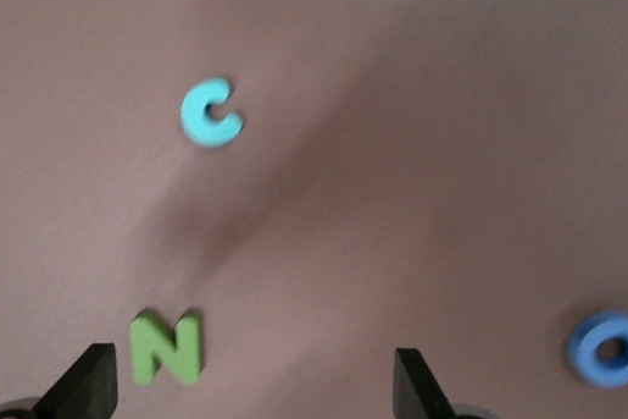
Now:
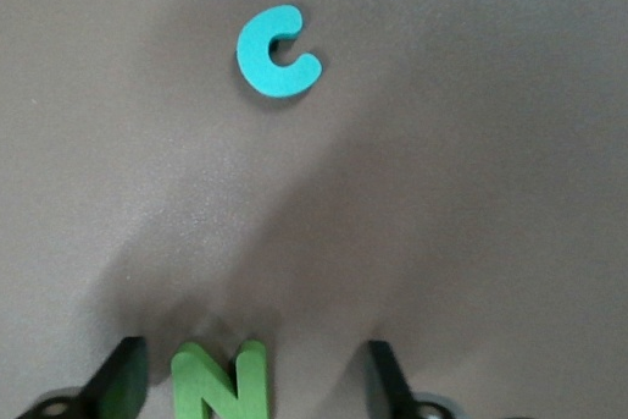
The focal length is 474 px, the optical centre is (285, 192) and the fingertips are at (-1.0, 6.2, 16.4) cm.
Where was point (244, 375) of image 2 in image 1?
[182, 337]
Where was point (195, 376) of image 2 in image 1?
[147, 338]
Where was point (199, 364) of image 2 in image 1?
[150, 330]
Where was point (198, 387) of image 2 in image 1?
[148, 346]
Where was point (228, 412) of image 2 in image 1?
[170, 362]
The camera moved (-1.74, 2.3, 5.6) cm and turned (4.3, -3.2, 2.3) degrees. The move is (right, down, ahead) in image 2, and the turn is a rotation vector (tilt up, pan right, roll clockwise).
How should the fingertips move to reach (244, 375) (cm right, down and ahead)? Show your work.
Match in image 1: (182, 337)
Lens distortion: small
With the camera's turn undone = (182, 337) rotated by (-4.3, 3.2, -2.3) degrees = (214, 379)
Shift in x = 214 - 244 = -30 px
Pixels from centre = 214 - 285 = -71 px
Depth = (focal length * move right - pixels from centre * move ahead) / shift = (474 * (-1.74) - (-71) * 5.6) / (-30) = (-824.76 - (-397.6)) / (-30) = -427.16 / (-30) = 14.2 cm
Right of the camera = (x - centre x) * depth / focal length = (244 - 285) * 14.2 / 474 = -1.2 cm
Down from the camera = (y - centre y) * depth / focal length = (375 - 192) * 14.2 / 474 = 5.5 cm
From the fingertips = (right, down, depth) - fingertips = (-1.2, 5.5, 14.2) - (-1.0, 6.2, 16.4) = (-0.2, -0.7, -2.2) cm
Is that point where the fingertips would close? yes
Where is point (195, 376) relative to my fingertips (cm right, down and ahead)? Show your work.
Match in image 1: (147, 338)
Lens distortion: small, but the point shifts too little to triangulate reliably
Depth ≈ 14.6 cm
Right of the camera = (x - centre x) * depth / focal length = (195 - 285) * 14.6 / 474 = -2.8 cm
Down from the camera = (y - centre y) * depth / focal length = (376 - 192) * 14.6 / 474 = 5.7 cm
From the fingertips = (right, down, depth) - fingertips = (-2.8, 5.7, 14.6) - (-1.0, 6.2, 16.4) = (-1.8, -0.5, -1.8) cm
Is that point where the fingertips would close? yes
